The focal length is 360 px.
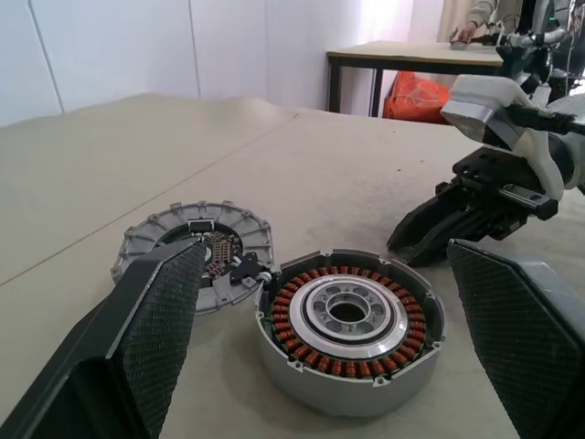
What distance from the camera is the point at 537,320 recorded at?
2.56 inches

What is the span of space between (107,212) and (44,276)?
8.6 centimetres

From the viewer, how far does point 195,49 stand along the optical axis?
2.583 feet

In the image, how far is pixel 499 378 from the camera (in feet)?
0.254

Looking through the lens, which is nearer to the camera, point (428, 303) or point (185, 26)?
point (428, 303)

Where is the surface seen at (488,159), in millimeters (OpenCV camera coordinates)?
(129, -41, 236)

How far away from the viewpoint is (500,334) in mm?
77

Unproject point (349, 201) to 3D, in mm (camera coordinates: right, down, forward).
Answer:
(50, -17, 321)

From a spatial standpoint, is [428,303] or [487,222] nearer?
[428,303]

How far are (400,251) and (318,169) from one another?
0.544 feet

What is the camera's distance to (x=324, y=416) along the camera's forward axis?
0.146 m

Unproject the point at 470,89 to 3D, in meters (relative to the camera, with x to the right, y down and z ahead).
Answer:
(0.106, -0.080, 0.215)

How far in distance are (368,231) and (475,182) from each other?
0.268ft

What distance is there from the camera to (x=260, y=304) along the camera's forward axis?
6.70 inches

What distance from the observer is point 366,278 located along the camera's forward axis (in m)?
0.185

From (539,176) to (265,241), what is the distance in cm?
17.1

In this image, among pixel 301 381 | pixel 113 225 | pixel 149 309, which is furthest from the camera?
pixel 113 225

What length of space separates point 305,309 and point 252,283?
0.028 meters

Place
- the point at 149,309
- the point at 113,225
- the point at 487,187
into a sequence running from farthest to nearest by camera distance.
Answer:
the point at 113,225
the point at 487,187
the point at 149,309

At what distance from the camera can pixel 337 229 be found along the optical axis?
27.9cm

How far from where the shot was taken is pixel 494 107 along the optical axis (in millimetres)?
203

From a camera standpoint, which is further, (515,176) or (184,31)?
(184,31)

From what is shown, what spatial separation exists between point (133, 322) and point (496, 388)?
7.8 cm
